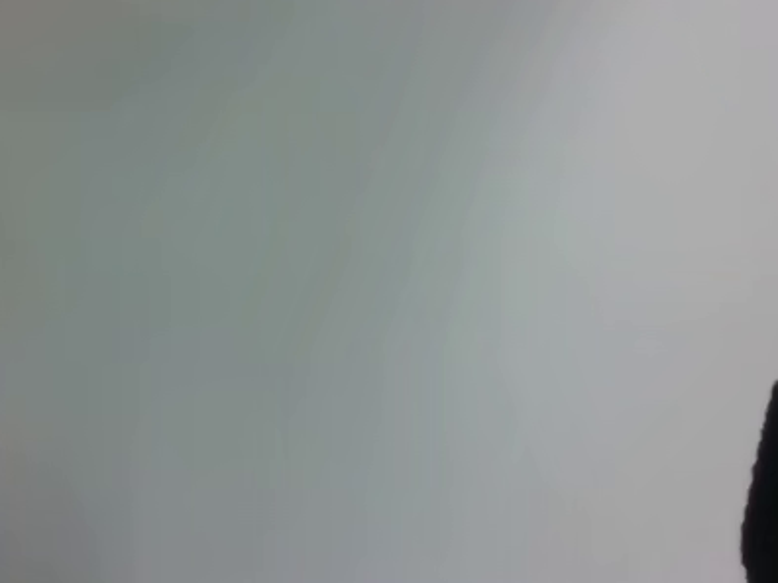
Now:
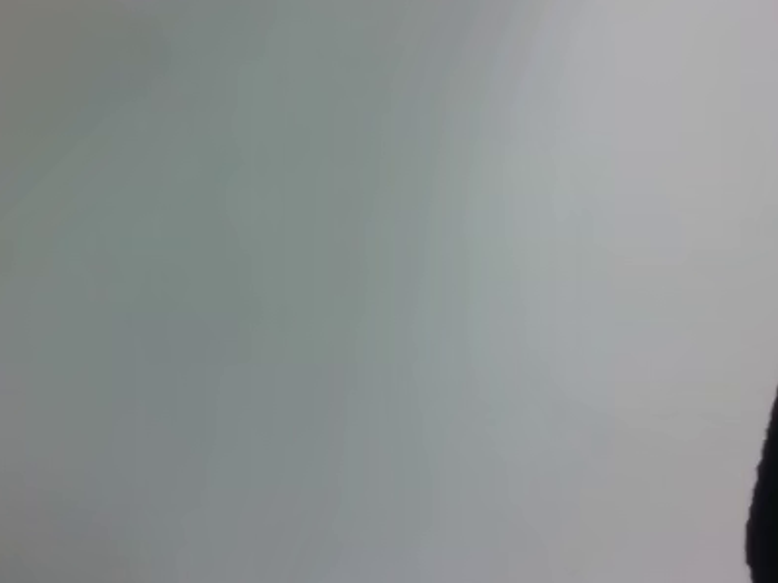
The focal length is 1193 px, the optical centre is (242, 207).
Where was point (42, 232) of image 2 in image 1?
[59, 219]
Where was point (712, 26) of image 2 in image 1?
[734, 60]
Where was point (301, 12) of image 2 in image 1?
[328, 18]
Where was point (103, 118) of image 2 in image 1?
[126, 110]
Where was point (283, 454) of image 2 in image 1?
[286, 455]
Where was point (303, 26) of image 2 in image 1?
[329, 32]
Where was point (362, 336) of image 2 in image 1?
[370, 344]
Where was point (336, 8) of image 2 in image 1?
[364, 17]
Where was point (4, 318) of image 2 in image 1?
[18, 302]
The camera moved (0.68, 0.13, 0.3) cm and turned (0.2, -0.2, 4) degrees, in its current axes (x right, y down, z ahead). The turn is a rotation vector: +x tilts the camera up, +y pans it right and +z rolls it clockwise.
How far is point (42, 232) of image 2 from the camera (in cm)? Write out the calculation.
In image 1: (59, 219)
Lens distortion: small
Corrected for the turn = (59, 219) rotated by (-0.2, 0.2, -4) degrees = (65, 236)
Shift in x = 65 - 42 = 23 px
Pixels from centre = 65 - 242 = -177 px
Depth = (focal length · move right - pixels from centre · move ahead) / shift = (1193 · 0.68 - (-177) · 0.3) / 23 = (811.24 - (-53.1)) / 23 = 864.34 / 23 = 37.6 cm
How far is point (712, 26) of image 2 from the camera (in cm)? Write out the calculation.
In image 1: (734, 60)
Lens distortion: small
Corrected for the turn = (734, 60) rotated by (-0.2, 0.2, -4) degrees = (727, 30)
Shift in x = 727 - 712 = 15 px
Pixels from centre = 727 - 242 = 485 px
Depth = (focal length · move right - pixels from centre · move ahead) / shift = (1193 · 0.68 - 485 · 0.3) / 15 = (811.24 - 145.5) / 15 = 665.74 / 15 = 44.4 cm
